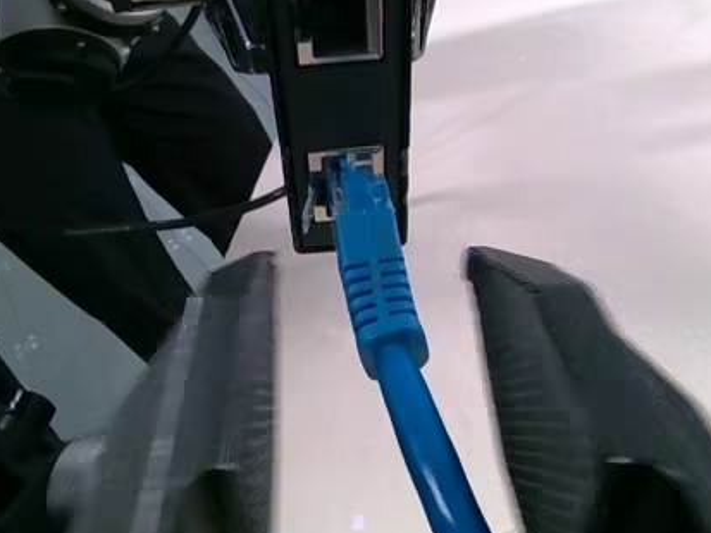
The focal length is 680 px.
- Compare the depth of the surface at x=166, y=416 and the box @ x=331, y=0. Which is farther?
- Farther: the box @ x=331, y=0
